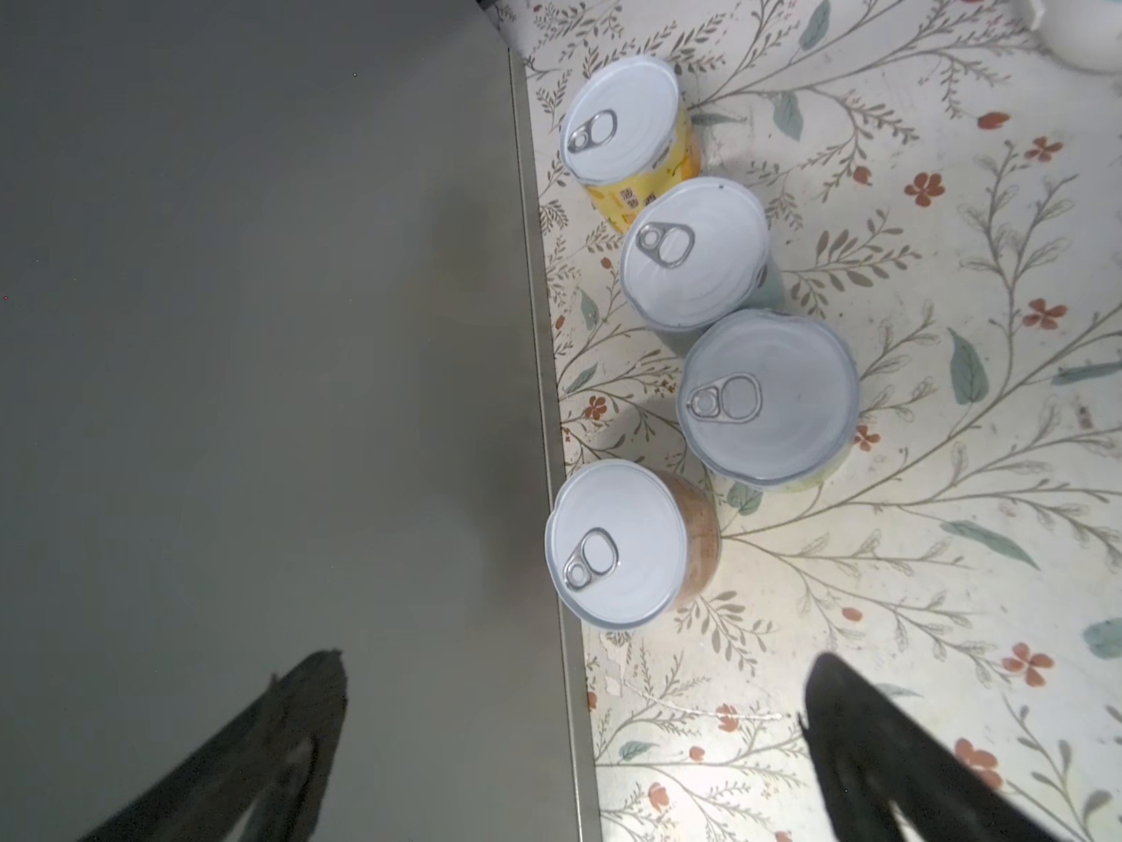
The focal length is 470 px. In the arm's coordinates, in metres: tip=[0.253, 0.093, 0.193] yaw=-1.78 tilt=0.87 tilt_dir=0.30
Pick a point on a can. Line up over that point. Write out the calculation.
Can: pixel (629, 142)
Spot straight below the gripper: (742, 595)
Offset right in the picture ≈ -0.029 m
Offset up in the picture ≈ 0.231 m
Picture right, in the arm's axes = (cos(yaw), sin(yaw)) = (cos(-1.78), sin(-1.78)) = (-0.208, -0.978)
Picture up, in the arm's axes = (-sin(yaw), cos(yaw)) = (0.978, -0.208)
Move = offset right * picture right + offset up * picture up = -0.029 * (-0.208, -0.978) + 0.231 * (0.978, -0.208) = (0.232, -0.020) m
Target = tip + move = (0.253, 0.093) + (0.232, -0.020) = (0.485, 0.073) m
Distance to move = sqrt(0.232^2 + (-0.020)^2) = 0.233 m
Lined up to begin with (within 0.02 m)? 0.233 >= 0.02, so no
